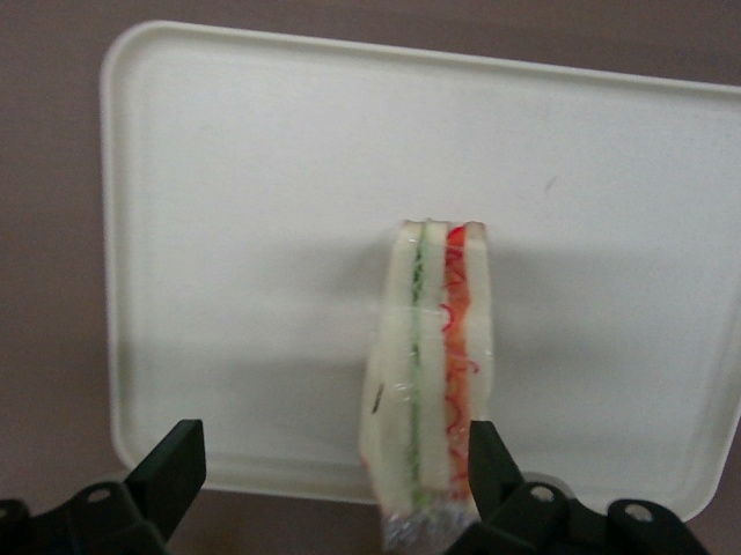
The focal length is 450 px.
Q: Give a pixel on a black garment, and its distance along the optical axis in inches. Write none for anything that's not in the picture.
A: none
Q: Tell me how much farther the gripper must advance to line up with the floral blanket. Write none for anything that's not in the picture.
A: none
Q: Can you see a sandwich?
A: Yes
